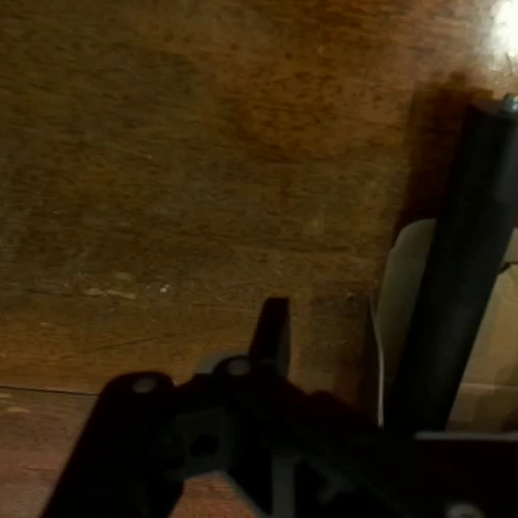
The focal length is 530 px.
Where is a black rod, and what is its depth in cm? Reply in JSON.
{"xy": [468, 266], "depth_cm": 17.6}
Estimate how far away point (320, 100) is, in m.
0.178
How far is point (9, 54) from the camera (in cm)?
16.5
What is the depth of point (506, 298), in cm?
22.1
